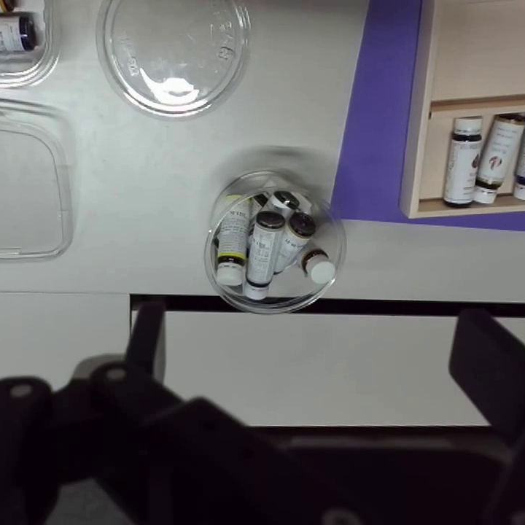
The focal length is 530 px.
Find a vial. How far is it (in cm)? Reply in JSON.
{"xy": [466, 135], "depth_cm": 46.1}
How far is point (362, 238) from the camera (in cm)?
52.4
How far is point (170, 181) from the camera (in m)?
0.48
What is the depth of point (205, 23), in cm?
42.7
